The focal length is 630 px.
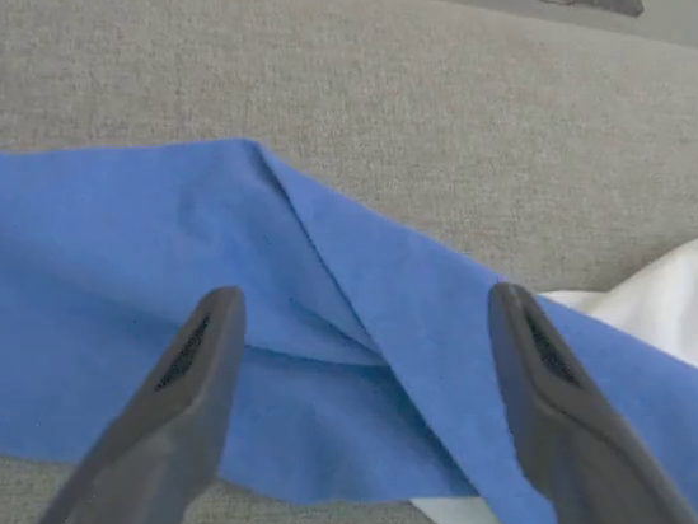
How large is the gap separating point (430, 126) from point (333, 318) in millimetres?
95

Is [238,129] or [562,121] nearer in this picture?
[238,129]

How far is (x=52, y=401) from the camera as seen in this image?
162mm

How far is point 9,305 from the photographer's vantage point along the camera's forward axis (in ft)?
0.542

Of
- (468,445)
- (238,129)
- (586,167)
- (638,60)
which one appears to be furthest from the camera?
(638,60)

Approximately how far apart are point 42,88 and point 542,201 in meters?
0.180

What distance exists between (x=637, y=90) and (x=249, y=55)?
7.06 inches

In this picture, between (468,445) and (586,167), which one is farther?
(586,167)

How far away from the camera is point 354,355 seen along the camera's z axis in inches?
7.38

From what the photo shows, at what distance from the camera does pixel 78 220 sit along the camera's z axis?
0.570 ft

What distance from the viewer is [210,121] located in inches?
8.31

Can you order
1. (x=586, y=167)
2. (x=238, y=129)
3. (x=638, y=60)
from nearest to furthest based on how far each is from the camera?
1. (x=238, y=129)
2. (x=586, y=167)
3. (x=638, y=60)

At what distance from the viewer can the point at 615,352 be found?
18.4cm

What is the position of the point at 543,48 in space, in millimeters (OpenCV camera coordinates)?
(87, -96, 282)

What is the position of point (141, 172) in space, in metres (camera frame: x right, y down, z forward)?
(-0.063, -0.027, 0.188)

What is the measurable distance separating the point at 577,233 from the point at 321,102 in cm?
10.9

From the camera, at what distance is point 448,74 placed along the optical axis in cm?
25.5

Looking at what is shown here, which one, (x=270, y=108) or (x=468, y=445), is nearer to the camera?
(x=468, y=445)

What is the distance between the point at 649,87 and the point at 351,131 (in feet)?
0.518

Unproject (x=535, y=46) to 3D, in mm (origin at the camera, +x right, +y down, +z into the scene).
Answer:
(83, -97, 281)

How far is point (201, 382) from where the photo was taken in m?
0.093

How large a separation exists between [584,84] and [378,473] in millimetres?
197

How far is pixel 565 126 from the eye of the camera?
0.865ft
